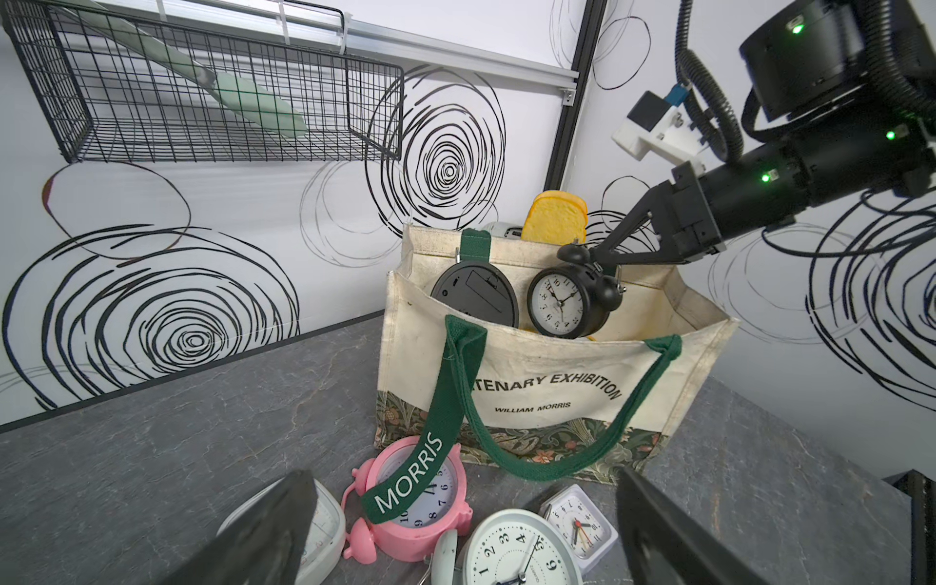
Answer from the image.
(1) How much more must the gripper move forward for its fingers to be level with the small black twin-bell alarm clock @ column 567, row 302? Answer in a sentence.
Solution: The fingertips would draw even with the small black twin-bell alarm clock @ column 567, row 302 after a forward move of 25 cm.
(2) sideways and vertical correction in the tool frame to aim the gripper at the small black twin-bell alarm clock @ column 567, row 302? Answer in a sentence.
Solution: To line the gripper up with the small black twin-bell alarm clock @ column 567, row 302 in its own frame, it should move 11 cm to the right and 8 cm down.
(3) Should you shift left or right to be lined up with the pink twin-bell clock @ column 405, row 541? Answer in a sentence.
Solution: For alignment with the pink twin-bell clock @ column 405, row 541, the direction of travel is left.
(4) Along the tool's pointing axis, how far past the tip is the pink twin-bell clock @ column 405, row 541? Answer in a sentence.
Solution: The remaining forward travel before the fingers are even with the pink twin-bell clock @ column 405, row 541 is 11 cm.
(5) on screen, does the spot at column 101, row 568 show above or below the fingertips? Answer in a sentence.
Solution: The spot at column 101, row 568 appears below the fingertips in the picture.
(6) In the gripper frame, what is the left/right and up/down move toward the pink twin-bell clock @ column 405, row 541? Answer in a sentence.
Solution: The alignment correction needed for the pink twin-bell clock @ column 405, row 541 in the tool frame is 5 cm to the left and 24 cm down.
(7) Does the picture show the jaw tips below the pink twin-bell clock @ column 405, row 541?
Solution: No.
